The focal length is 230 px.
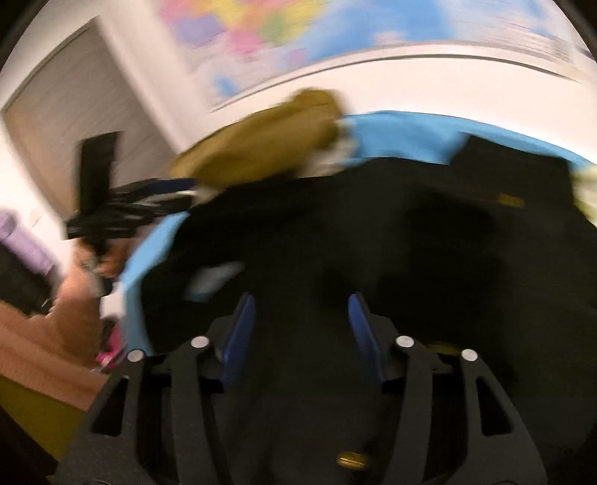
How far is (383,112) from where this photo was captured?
11.95 inches

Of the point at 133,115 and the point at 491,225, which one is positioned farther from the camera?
the point at 133,115

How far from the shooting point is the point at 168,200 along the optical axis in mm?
212

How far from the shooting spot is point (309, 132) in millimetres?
270

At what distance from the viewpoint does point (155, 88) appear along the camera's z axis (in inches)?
34.07

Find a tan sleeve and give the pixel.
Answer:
(45, 336)

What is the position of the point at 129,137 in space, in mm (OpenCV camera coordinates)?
(-1020, -632, 995)

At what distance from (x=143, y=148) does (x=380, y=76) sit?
1.373 metres

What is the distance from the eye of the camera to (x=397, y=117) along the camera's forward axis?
0.286 meters

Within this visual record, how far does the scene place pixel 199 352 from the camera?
0.205 feet

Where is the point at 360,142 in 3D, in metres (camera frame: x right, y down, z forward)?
(0.101, -0.166, 0.346)

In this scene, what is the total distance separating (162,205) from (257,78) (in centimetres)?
42.2

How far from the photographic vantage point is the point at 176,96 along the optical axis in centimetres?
80.8

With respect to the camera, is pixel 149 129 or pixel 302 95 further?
pixel 149 129

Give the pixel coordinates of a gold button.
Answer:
(511, 200)

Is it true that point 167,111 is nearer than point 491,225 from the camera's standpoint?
No

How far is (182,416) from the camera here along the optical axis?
37 mm

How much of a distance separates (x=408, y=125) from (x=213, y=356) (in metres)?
0.354

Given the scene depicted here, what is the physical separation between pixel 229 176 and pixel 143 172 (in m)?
1.270
